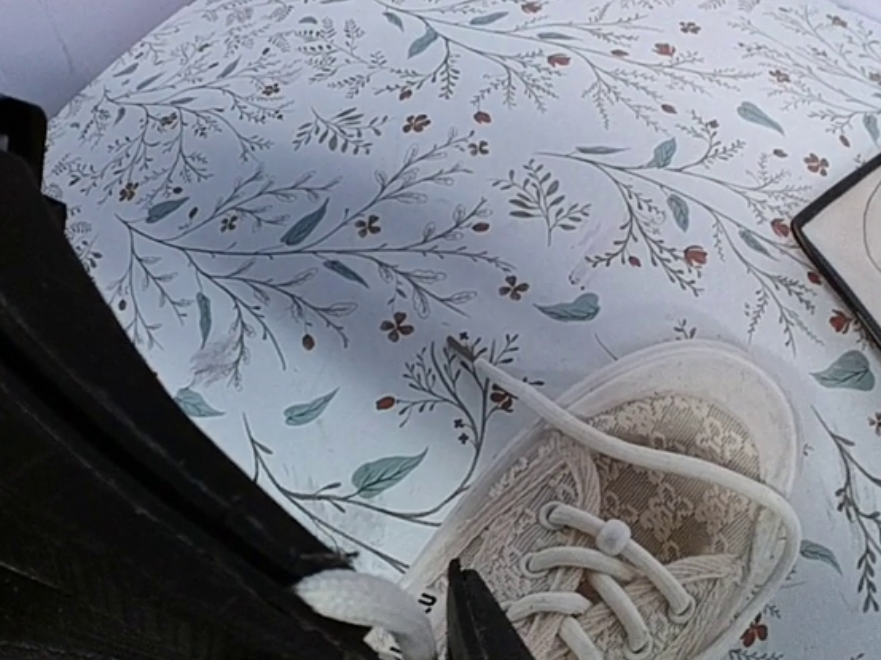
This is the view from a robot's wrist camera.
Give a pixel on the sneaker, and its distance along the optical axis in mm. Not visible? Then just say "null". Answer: (668, 542), 140 millimetres
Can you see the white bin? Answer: Nope
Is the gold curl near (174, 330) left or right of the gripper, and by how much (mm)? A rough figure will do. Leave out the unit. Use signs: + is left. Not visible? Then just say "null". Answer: null
